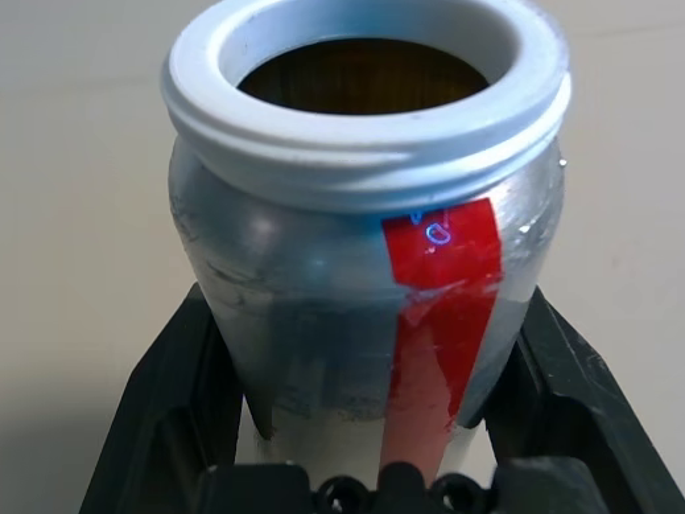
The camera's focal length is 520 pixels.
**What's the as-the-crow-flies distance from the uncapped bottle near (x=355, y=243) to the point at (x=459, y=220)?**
1.2 cm

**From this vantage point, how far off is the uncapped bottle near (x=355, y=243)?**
5.8 cm

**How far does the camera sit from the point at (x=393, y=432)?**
8.1 cm

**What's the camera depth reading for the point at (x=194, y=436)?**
8.0 cm

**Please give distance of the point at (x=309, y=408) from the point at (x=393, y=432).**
1.4 cm

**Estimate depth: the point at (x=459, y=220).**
5.9 cm

